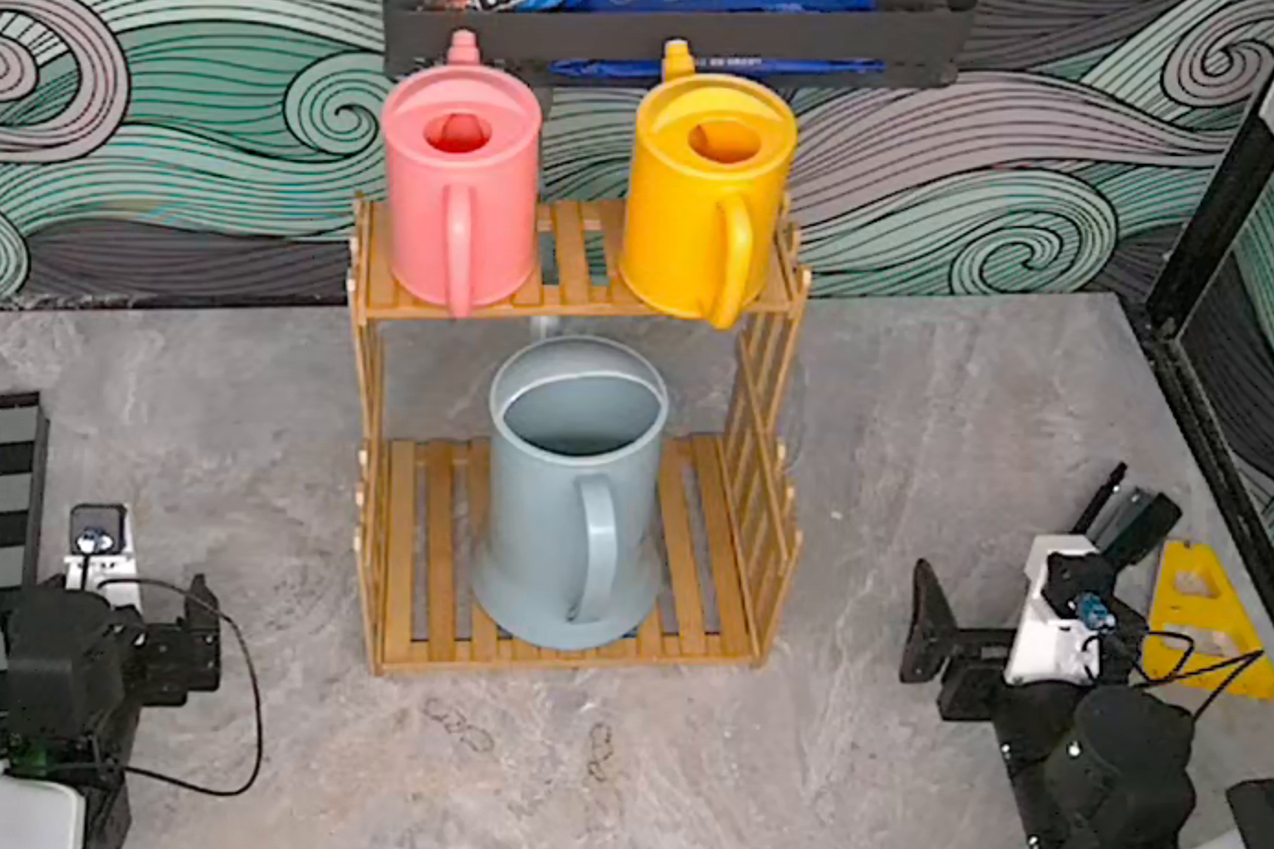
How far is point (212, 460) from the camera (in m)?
1.125
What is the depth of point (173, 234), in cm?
123.4
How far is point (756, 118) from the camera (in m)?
0.785
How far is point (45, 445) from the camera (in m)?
1.126
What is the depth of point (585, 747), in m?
0.955
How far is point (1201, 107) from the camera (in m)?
1.118
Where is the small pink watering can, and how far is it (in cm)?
(462, 147), 76.6 cm
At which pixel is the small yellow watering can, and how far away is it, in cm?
(706, 157), 75.9 cm
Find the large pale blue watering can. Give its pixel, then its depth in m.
(578, 440), 0.846 m
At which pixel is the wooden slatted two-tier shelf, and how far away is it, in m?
(732, 520), 1.055 m
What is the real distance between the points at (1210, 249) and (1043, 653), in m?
0.601
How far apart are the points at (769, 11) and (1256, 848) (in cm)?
60.1
